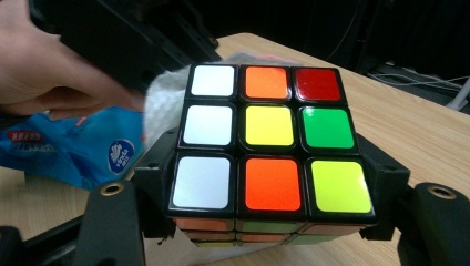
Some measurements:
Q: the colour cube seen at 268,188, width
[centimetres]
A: 5.9 centimetres
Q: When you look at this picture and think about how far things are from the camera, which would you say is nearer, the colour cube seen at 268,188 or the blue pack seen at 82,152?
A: the colour cube
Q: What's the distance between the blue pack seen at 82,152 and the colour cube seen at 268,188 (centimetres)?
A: 19.9 centimetres
